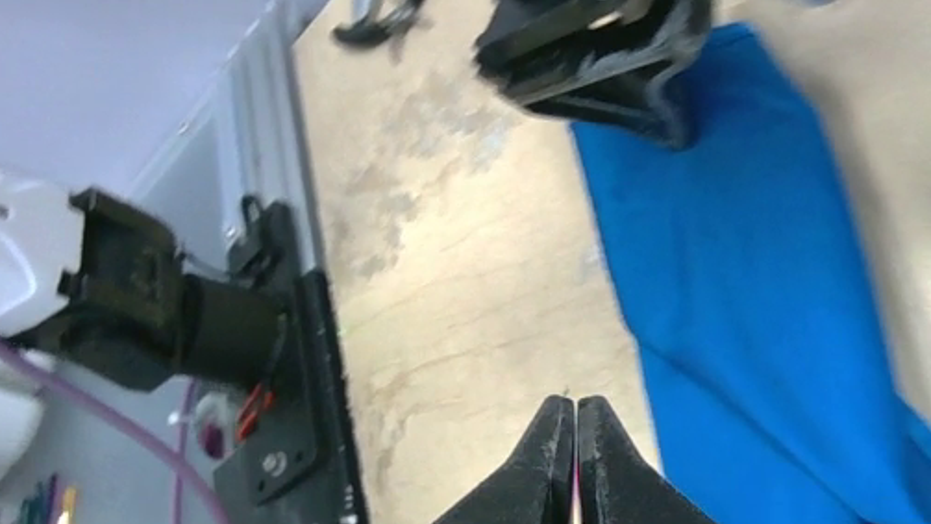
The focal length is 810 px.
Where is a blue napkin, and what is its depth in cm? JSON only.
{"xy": [800, 452], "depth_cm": 26.1}
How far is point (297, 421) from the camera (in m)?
0.471
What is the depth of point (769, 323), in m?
0.281
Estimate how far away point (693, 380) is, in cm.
30.2
